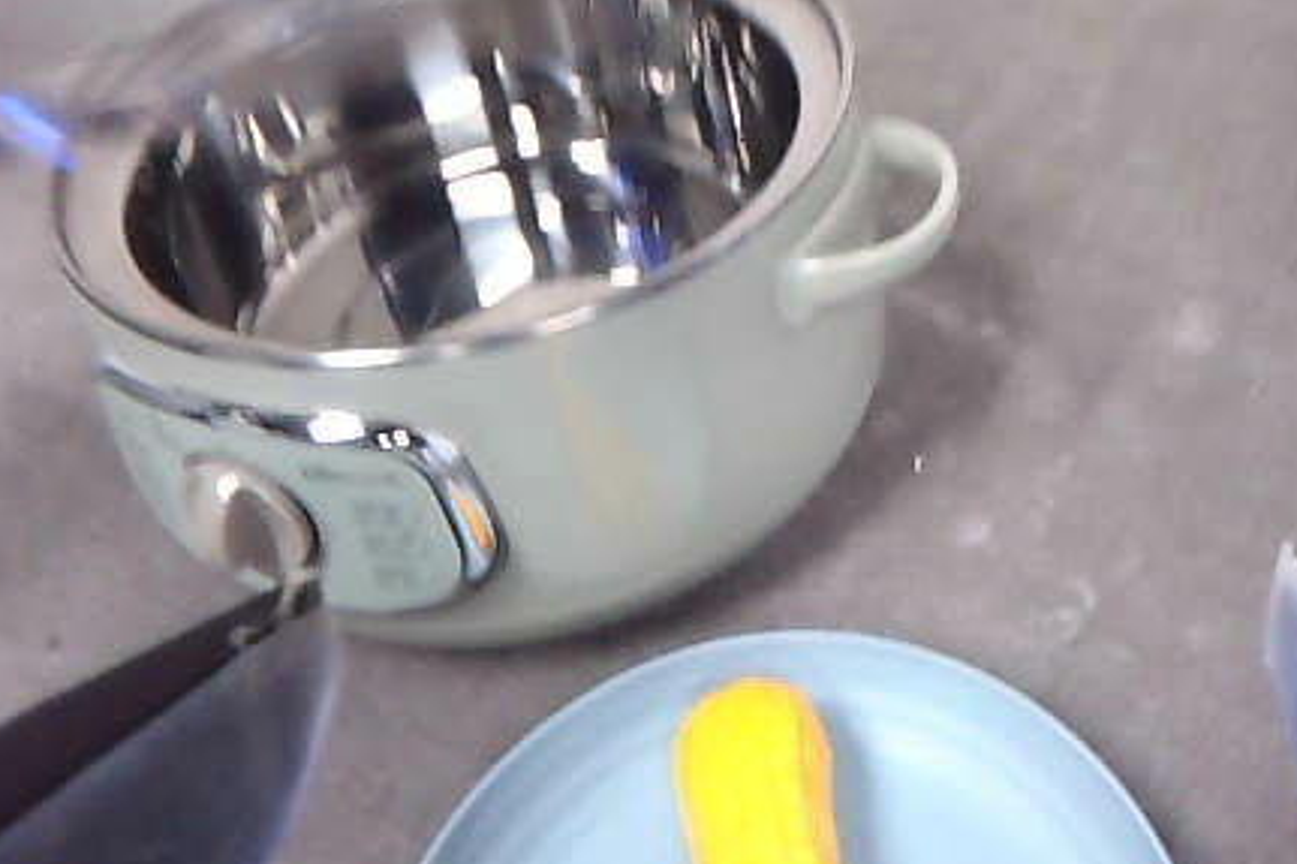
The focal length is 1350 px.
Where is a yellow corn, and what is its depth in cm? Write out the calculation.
Position in the image: (750, 748)
Edges: (694, 857), (836, 830)
Apparent span = √((836 - 694)² + (857 - 830)²) = 145 px
Real span ≈ 3.6 cm
Distance = focal length · real span / apparent span = 1350 · 3.6 / 145 = 33.5 cm
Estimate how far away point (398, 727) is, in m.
0.409
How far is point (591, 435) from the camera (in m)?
0.352
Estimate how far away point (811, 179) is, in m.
0.368
